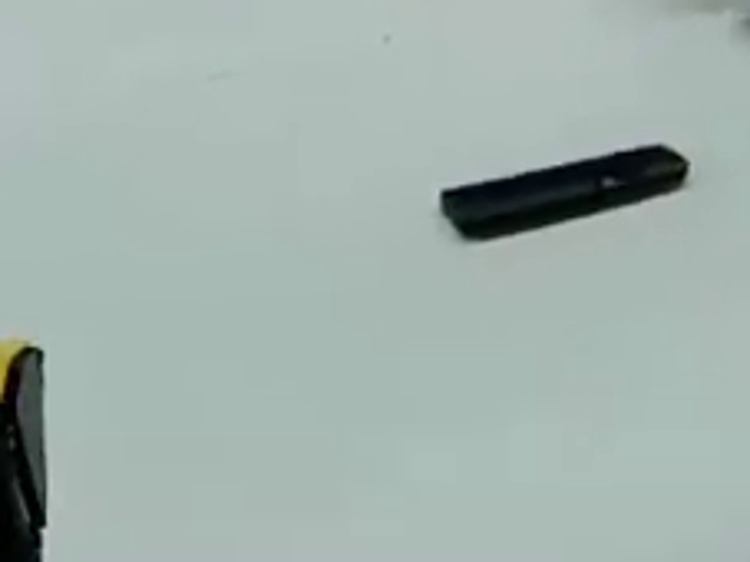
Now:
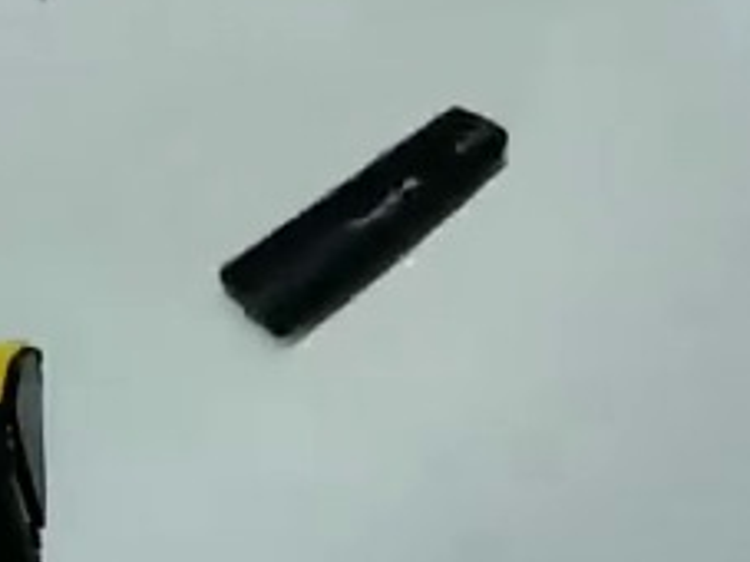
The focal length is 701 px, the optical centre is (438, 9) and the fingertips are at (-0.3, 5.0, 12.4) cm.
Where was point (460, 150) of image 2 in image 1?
[649, 173]
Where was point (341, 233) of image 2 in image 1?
[534, 196]
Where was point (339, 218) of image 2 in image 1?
[535, 186]
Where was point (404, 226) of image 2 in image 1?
[585, 203]
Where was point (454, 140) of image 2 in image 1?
[647, 165]
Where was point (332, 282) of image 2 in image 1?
[514, 218]
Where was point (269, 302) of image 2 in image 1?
[464, 218]
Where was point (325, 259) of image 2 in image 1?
[515, 206]
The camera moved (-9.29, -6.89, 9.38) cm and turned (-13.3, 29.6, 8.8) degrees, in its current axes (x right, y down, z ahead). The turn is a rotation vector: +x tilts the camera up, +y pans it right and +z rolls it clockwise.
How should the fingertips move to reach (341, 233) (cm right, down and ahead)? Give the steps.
In image 1: (534, 196)
Lens distortion: small
With the camera's turn undone = (534, 196) rotated by (13.3, -29.6, -8.8) degrees = (177, 44)
Shift in y = 44 - 233 = -189 px
Pixels from centre = 44 - 9 = 35 px
Depth = (focal length · move down - pixels from centre · move ahead) / shift = (701 · (-6.89) - 35 · 9.38) / (-189) = (-4829.89 - 328.3) / (-189) = -5158.19 / (-189) = 27.3 cm
Right of the camera ≈ -3.9 cm
Down from the camera ≈ 9.1 cm
Offset = (right, down, depth) - fingertips = (-3.9, 9.1, 27.3) - (-0.3, 5.0, 12.4) = (-3.6, 4.1, 14.9) cm
Between the fingers? no
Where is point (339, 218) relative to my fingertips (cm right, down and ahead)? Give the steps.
In image 1: (535, 186)
Lens distortion: small
With the camera's turn undone = (535, 186) rotated by (13.3, -29.6, -8.8) degrees = (176, 34)
Shift in y = 34 - 218 = -184 px
Pixels from centre = 34 - 9 = 25 px
Depth = (focal length · move down - pixels from centre · move ahead) / shift = (701 · (-6.89) - 25 · 9.38) / (-184) = (-4829.89 - 234.5) / (-184) = -5064.39 / (-184) = 27.5 cm
Right of the camera ≈ -4.1 cm
Down from the camera ≈ 8.5 cm
Offset = (right, down, depth) - fingertips = (-4.1, 8.5, 27.5) - (-0.3, 5.0, 12.4) = (-3.8, 3.5, 15.1) cm
Between the fingers? no
